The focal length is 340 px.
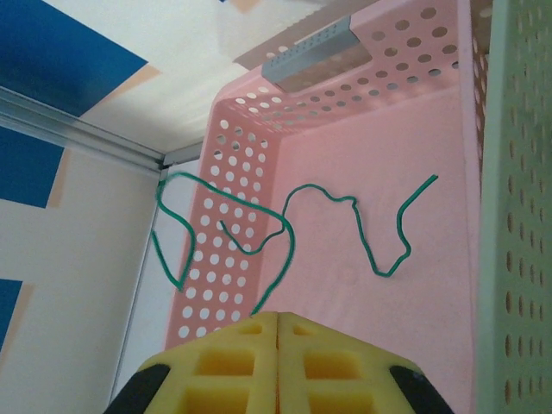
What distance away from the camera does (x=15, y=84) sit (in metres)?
0.427

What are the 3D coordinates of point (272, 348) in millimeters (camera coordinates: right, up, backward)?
(0, -30, -70)

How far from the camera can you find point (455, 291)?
0.194m

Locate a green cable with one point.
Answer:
(208, 183)

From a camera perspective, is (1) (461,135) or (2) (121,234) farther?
(2) (121,234)

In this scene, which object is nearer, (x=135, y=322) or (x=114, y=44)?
(x=114, y=44)

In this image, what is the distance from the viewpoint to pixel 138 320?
0.468 meters

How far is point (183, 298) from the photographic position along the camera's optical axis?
0.263 m

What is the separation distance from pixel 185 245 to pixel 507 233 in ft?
0.703

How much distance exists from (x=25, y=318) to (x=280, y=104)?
0.478m

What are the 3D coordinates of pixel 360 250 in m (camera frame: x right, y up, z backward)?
(0.062, -0.032, -0.246)

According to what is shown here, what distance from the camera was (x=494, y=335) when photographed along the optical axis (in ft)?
0.363

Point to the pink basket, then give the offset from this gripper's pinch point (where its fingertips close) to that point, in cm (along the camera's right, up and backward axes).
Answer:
[237, 129], offset (-3.5, 10.4, -21.5)

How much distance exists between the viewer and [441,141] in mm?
223

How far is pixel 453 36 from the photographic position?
185 mm

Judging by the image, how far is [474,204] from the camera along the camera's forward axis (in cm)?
12.6

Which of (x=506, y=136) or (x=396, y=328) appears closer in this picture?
(x=506, y=136)

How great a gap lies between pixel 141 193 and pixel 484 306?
0.580m

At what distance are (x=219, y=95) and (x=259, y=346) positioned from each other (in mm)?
259
